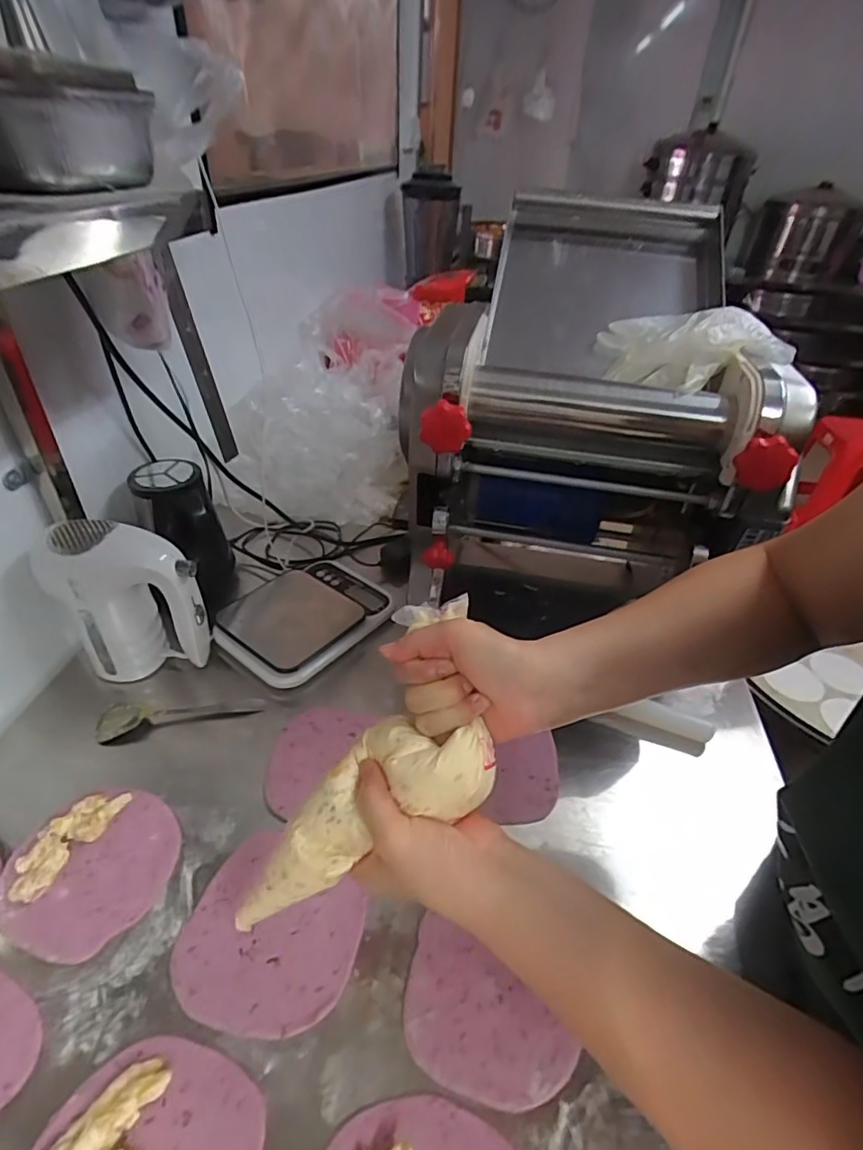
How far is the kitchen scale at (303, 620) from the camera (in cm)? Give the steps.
Edges: (240, 665), (359, 577)
Physical size ~ 19.1 cm
Size in pixels = sqrt((359 - 240)**2 + (665 - 577)**2) = 148 px
Focal length ~ 550 px
Distance from the camera = focal length * physical size / size in pixels = 550 * 19.1 / 148 = 71.0 cm
